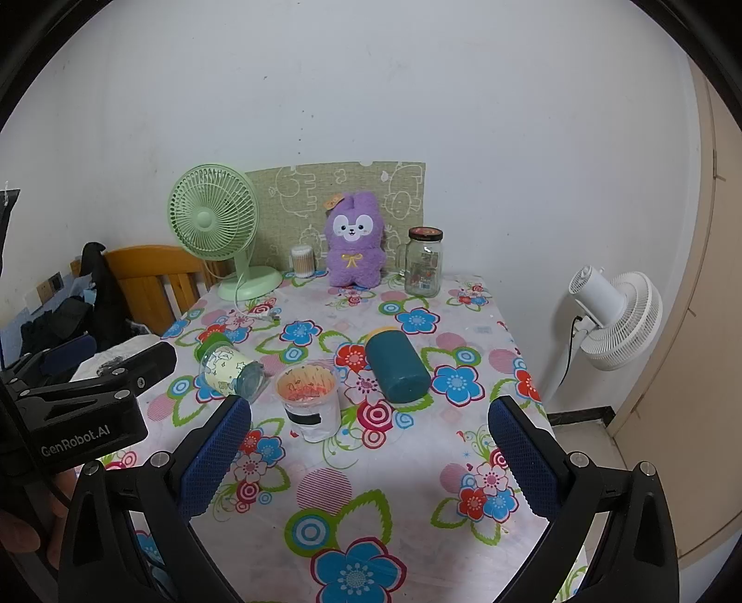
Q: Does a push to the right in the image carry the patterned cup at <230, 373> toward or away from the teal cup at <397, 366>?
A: toward
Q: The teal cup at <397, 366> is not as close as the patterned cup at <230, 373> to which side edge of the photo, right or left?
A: left
